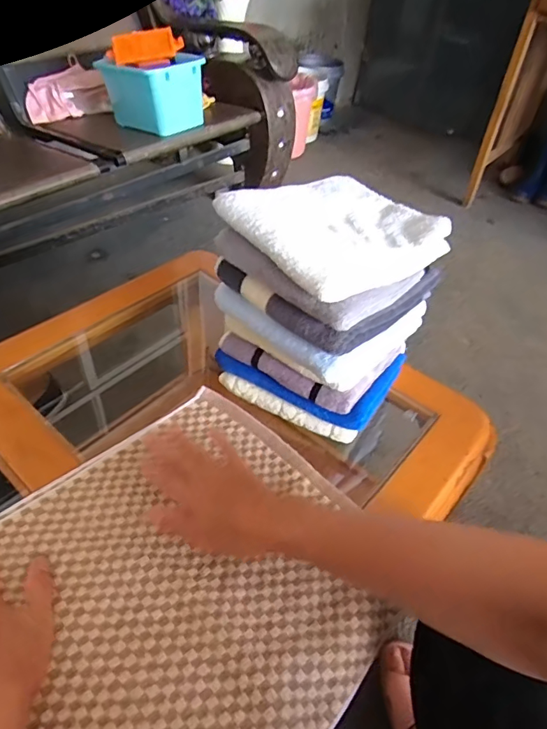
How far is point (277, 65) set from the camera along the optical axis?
141.9 centimetres

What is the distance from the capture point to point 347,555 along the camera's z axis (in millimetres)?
374

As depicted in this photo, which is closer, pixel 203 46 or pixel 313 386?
pixel 313 386

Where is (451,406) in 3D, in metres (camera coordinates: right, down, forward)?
(0.230, 0.054, 0.616)

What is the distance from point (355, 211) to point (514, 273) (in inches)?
51.82

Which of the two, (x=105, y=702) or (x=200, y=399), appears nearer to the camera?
(x=105, y=702)

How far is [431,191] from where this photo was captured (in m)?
2.156

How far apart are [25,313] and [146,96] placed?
675 millimetres

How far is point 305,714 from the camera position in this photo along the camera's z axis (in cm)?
37.2

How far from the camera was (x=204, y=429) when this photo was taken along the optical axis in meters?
0.556

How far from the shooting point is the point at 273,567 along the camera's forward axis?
446mm

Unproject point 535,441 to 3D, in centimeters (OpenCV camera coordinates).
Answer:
(57.4, 16.8, 104.5)

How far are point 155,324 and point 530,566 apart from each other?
102.4cm

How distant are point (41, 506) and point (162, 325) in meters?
0.766

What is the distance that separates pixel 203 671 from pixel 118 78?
1.383 metres

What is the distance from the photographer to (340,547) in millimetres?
378

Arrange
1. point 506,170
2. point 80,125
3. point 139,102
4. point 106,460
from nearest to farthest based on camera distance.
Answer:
point 106,460, point 139,102, point 80,125, point 506,170

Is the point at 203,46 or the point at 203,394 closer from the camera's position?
the point at 203,394

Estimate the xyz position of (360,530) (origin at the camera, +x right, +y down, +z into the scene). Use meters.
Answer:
(0.069, 0.132, 0.378)

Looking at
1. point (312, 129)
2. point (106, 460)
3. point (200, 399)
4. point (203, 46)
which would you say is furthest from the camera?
point (312, 129)

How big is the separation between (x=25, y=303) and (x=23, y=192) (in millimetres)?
380

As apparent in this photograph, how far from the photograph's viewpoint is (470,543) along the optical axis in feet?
1.103

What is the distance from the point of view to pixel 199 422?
1.844 feet
